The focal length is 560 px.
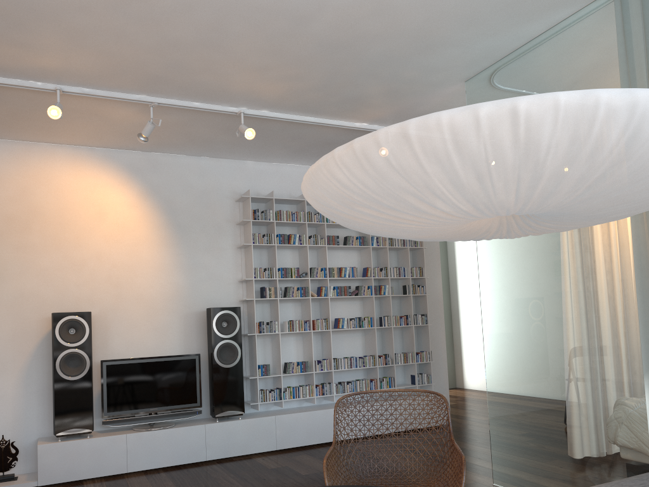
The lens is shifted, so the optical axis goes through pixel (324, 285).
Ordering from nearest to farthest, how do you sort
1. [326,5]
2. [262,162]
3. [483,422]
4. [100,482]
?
[326,5], [100,482], [262,162], [483,422]

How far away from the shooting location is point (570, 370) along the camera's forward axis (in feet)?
10.4

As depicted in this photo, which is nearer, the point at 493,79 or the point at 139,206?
the point at 493,79

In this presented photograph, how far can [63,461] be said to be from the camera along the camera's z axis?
4.32m

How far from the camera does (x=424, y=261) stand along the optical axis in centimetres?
612

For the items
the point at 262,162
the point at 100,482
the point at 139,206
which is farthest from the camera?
the point at 262,162

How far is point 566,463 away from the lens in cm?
322

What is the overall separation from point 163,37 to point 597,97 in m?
2.60

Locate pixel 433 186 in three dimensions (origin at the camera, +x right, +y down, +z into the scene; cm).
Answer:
(31, -28, 158)

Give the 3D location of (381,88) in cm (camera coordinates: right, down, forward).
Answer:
(41, -141, 401)

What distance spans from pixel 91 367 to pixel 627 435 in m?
3.78

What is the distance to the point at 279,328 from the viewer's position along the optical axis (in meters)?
5.32

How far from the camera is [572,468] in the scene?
318cm

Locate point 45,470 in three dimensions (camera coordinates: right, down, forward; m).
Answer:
(-2.12, 1.40, 4.26)

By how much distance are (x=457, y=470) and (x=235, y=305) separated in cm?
304

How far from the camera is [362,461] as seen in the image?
329 centimetres

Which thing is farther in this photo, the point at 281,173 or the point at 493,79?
the point at 281,173

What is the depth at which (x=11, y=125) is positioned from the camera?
4.35m

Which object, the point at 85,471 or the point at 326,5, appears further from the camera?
the point at 85,471

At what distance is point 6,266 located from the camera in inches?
180

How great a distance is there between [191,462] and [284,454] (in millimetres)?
803

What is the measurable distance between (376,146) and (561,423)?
242 cm

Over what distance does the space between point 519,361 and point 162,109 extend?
3.09 m
